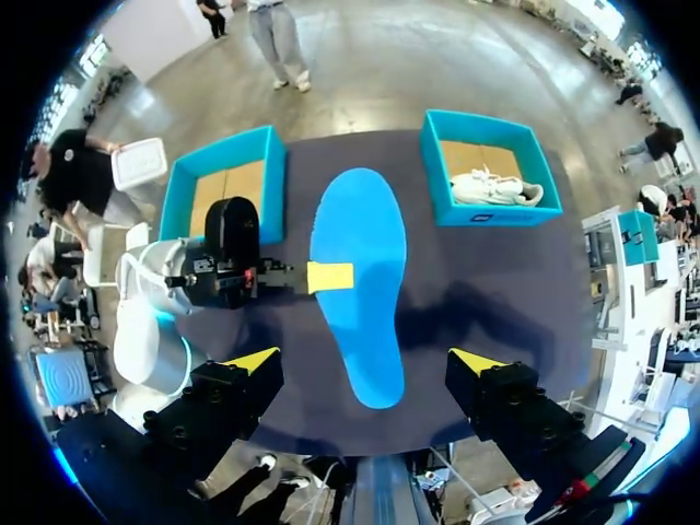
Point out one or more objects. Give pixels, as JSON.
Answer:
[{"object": "insole", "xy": [358, 280]}]

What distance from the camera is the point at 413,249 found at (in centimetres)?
58.8

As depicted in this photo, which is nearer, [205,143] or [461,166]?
[461,166]

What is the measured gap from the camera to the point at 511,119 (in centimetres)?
154.6

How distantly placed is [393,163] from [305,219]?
0.299 m

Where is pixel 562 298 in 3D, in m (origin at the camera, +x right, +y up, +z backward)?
(0.670, -0.099, -0.565)

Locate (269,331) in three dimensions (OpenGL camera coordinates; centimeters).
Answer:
(-25.7, -16.9, -56.5)

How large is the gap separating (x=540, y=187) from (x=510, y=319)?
39.1 centimetres

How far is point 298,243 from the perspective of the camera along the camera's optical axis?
594 mm

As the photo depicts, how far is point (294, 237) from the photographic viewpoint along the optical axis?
59.5cm

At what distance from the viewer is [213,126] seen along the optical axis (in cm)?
156.9

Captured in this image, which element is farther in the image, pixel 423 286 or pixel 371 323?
pixel 423 286

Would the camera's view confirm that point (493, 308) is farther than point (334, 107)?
No

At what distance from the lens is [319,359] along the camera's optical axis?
55.5 cm

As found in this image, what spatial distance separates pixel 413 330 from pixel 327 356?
23.0 cm

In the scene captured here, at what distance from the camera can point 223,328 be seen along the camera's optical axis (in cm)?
56.7

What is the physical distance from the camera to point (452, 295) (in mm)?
573

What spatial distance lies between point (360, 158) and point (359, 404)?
2.272 ft
